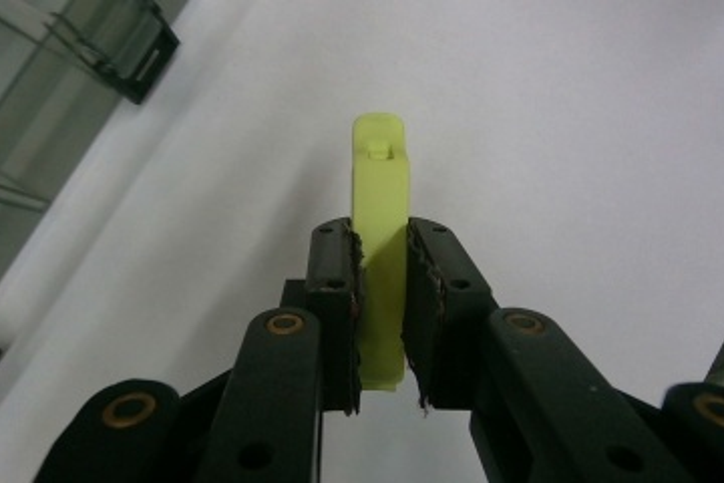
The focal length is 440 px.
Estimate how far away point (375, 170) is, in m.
0.09
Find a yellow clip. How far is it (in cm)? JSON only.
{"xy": [381, 164], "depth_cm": 8.6}
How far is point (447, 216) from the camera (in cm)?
15.3
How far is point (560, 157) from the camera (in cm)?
15.5
